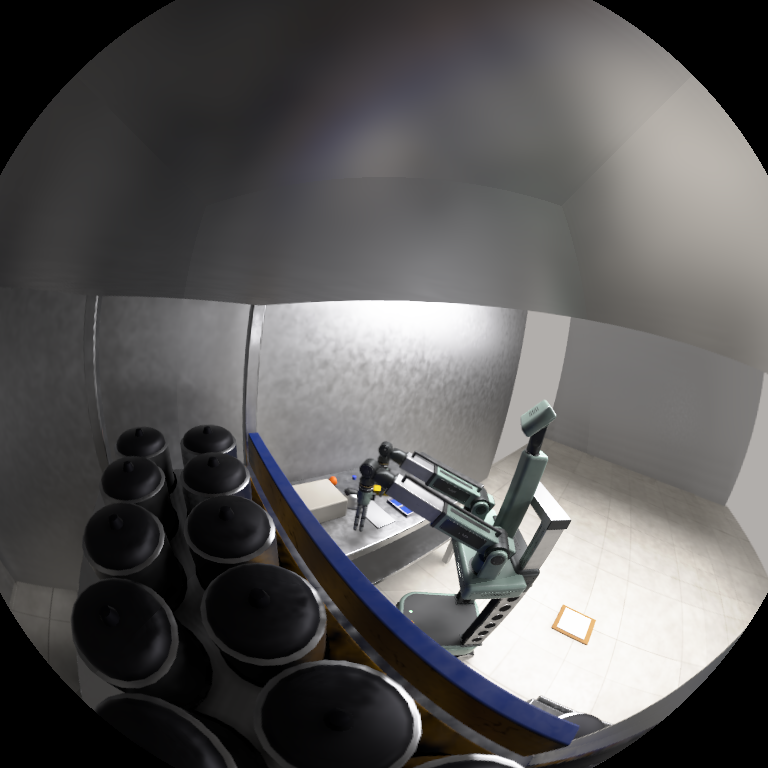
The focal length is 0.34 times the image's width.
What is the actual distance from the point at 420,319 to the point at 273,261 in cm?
185.2

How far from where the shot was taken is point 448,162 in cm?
4.2

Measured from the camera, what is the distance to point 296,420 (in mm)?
1485

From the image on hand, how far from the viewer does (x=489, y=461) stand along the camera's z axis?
3.609 metres

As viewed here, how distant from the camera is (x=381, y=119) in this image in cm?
3.1

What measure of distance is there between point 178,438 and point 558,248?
59.61 inches

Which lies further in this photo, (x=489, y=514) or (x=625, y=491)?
(x=625, y=491)

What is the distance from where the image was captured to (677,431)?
10.885 ft

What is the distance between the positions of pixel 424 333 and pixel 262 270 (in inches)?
73.82

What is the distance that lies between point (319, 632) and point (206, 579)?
0.863 ft

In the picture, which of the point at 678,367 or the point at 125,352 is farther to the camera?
the point at 678,367

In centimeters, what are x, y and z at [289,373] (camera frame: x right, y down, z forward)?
(-52.1, -5.8, 138.9)

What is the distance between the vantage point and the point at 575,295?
0.107m

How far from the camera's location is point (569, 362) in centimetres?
570.1

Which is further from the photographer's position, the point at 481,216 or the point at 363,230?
the point at 363,230

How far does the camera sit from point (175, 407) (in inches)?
39.78

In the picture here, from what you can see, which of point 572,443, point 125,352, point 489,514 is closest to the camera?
point 125,352

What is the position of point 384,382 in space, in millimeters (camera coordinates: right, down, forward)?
(4, -11, 1858)

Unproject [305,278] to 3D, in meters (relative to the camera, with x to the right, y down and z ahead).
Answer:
(-0.072, -0.097, 0.221)

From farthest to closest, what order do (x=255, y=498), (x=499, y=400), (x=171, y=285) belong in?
(x=499, y=400), (x=255, y=498), (x=171, y=285)

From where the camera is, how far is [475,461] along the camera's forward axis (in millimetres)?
3252

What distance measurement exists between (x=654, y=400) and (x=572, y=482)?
3.312m

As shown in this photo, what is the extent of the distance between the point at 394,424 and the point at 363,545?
1053mm
